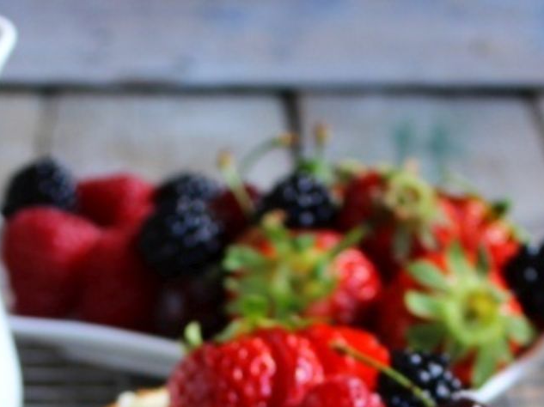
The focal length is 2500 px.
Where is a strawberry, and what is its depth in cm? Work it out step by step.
Pixel: (455, 312)
Endpoints: (390, 286), (529, 343)
Size in pixels = √((529 − 390)² + (343 − 286)²) = 150 px
Actual size ≈ 3.4 cm
Distance from the camera = focal length × actual size / size in pixels = 2500 × 3.4 / 150 = 56.7 cm
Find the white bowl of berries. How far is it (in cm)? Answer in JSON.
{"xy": [296, 264], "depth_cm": 57.8}
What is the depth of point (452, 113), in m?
0.805
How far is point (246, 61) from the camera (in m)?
0.824
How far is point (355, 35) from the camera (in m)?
0.819
